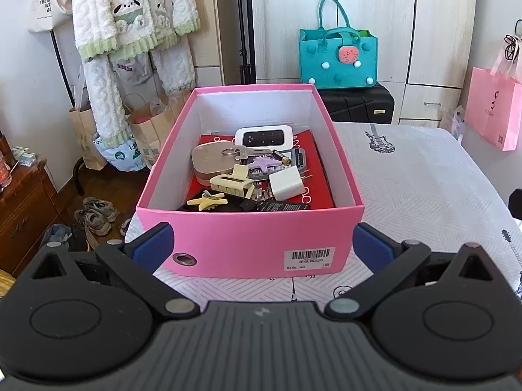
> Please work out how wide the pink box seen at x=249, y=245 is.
8.4 inches
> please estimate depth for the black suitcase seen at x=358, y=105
40.0 inches
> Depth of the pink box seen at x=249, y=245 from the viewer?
10.3 inches
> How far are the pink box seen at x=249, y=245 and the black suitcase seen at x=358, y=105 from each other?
35.2 inches
